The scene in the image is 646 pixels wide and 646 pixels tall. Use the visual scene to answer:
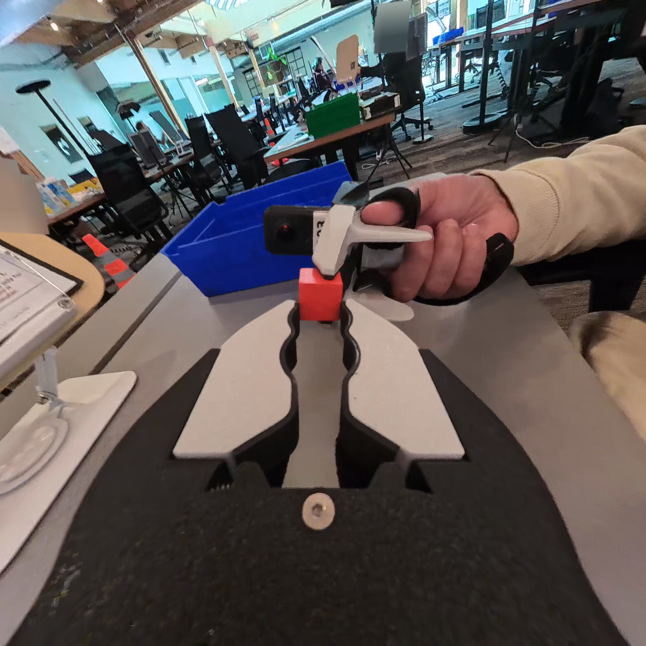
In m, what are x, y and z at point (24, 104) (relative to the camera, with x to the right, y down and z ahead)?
(-5.332, -3.896, 4.840)

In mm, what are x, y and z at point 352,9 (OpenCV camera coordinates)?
(531, -5656, 4886)

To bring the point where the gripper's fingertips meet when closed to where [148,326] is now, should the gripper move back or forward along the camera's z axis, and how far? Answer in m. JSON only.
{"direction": "forward", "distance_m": 0.329}

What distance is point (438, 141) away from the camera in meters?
3.176

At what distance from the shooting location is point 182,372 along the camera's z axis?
35.2cm

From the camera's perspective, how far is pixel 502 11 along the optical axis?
424.6 centimetres

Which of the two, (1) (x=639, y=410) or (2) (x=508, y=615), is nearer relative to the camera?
(2) (x=508, y=615)

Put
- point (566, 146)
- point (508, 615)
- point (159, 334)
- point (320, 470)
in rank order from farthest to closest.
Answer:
point (566, 146) → point (159, 334) → point (320, 470) → point (508, 615)

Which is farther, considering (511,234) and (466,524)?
(511,234)

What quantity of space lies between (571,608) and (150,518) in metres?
0.072

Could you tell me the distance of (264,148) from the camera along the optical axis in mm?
1907

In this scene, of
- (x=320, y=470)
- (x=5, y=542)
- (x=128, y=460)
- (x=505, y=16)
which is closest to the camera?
(x=128, y=460)

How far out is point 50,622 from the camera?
0.131ft

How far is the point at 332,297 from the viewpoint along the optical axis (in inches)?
5.12

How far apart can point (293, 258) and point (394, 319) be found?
0.272 meters

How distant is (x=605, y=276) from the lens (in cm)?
33.4

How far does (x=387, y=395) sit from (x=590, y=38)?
3397 mm

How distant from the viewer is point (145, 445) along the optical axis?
0.064m

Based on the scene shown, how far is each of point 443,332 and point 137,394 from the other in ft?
1.241

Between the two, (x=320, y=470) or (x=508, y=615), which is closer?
(x=508, y=615)

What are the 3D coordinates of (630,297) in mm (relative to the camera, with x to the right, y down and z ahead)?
(435, -36, 383)

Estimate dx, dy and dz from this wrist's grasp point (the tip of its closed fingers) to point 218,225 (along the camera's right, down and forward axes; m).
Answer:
(-0.215, -0.193, 0.419)

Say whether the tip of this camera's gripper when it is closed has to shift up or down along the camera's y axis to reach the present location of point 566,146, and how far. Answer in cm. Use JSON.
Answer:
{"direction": "up", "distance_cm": 135.7}

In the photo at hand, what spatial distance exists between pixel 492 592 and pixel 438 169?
10.233ft

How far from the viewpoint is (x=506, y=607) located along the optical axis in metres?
0.039

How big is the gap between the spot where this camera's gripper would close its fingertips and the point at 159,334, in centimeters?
39.6

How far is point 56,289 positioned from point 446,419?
391 millimetres
